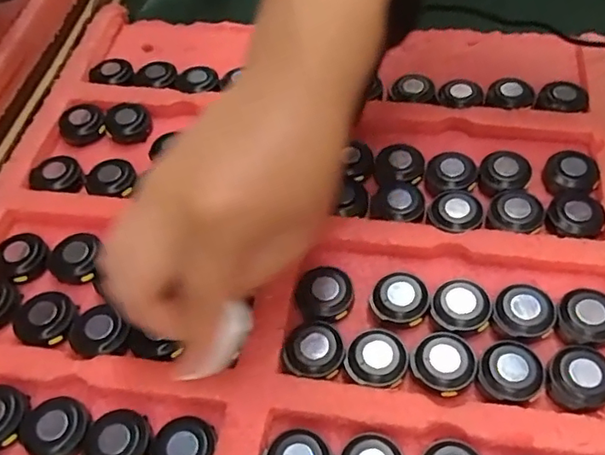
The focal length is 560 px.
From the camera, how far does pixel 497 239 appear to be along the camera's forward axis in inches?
11.85

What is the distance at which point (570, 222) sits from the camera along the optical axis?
30.6cm

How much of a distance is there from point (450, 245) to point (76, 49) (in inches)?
12.19

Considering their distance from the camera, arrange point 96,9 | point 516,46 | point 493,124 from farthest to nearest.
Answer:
point 96,9, point 516,46, point 493,124

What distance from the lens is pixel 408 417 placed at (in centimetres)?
24.8

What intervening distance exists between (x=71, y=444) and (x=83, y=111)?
220mm

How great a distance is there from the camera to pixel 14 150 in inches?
14.30

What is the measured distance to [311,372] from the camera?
0.267m

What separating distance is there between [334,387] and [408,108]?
0.193 m

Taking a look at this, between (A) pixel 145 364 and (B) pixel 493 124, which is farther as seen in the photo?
(B) pixel 493 124

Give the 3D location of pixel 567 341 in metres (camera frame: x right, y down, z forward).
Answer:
(0.131, 0.057, 0.271)

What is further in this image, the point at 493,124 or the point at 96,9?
the point at 96,9

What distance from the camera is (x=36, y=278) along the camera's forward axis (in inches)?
12.51

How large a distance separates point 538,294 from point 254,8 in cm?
37.0

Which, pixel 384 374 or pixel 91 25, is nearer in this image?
pixel 384 374

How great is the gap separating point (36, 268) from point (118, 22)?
23.0cm

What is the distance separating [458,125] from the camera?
0.361 meters

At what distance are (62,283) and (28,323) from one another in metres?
0.032

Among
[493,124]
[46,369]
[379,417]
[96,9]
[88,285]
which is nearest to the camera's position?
[379,417]

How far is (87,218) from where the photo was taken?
1.093 feet

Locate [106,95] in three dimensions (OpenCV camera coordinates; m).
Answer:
(-0.136, -0.091, 0.396)

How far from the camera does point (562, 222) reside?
31.0 cm

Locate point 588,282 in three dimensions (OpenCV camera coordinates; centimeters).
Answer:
(15.1, 2.9, 29.0)
